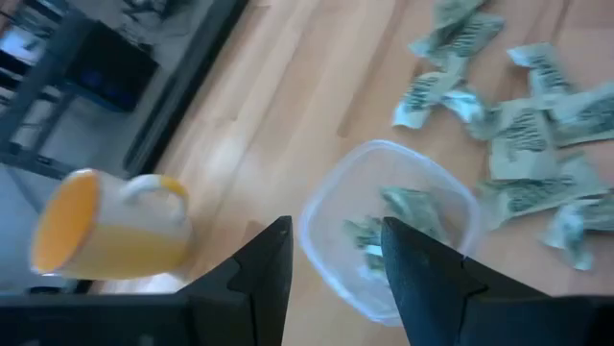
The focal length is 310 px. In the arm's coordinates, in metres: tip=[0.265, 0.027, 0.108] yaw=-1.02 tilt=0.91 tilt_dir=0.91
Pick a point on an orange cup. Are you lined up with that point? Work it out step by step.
Orange cup: at (106, 226)
Where the gripper would land, going straight down: (400, 279)
Offset right in the image ≈ -0.190 m
Offset up in the image ≈ 0.039 m
Image right, in the arm's axes = (cos(yaw), sin(yaw)) = (cos(-1.02), sin(-1.02)) = (0.523, -0.852)
Image up, in the arm's axes = (-sin(yaw), cos(yaw)) = (0.852, 0.523)
Move = offset right × image right + offset up × image up = -0.190 × (0.523, -0.852) + 0.039 × (0.852, 0.523) = (-0.066, 0.182) m
Target = tip + move = (0.265, 0.027) + (-0.066, 0.182) = (0.199, 0.209) m
Distance to move = √((-0.066)² + 0.182²) = 0.194 m
Lined up (within 0.02 m)? 0.194 ≥ 0.02, so no
